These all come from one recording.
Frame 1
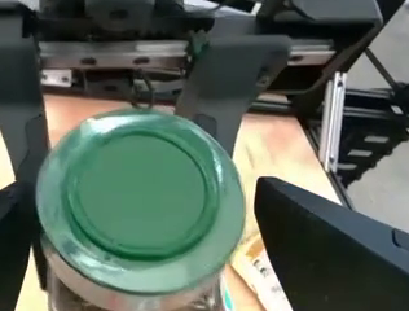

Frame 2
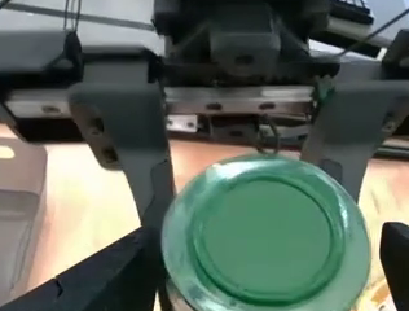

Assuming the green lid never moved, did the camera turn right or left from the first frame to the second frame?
left
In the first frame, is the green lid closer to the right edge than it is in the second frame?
no
